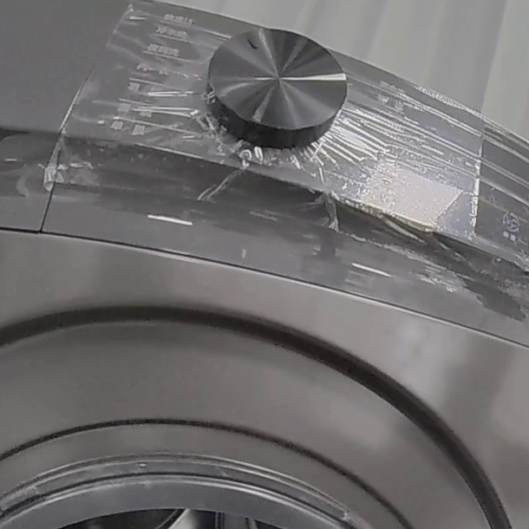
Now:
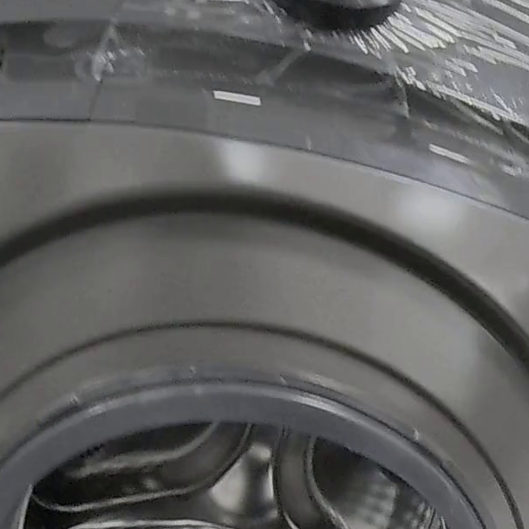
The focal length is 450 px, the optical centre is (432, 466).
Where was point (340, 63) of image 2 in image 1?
[275, 182]
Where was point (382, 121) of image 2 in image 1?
[310, 241]
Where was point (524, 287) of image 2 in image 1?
[443, 382]
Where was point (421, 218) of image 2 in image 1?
[347, 326]
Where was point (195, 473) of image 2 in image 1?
[140, 524]
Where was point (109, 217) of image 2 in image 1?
[63, 323]
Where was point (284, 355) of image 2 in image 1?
[225, 449]
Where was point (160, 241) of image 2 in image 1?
[110, 346]
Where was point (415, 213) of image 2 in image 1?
[342, 322]
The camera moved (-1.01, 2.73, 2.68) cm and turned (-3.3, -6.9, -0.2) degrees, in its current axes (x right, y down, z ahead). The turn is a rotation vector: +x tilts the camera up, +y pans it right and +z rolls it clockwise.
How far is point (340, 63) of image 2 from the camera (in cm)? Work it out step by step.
Match in image 1: (275, 182)
Lens distortion: too large to triangulate
Estimated depth ~ 13.7 cm
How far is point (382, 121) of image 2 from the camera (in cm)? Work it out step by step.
Match in image 1: (310, 241)
Lens distortion: too large to triangulate
Estimated depth ~ 15.5 cm
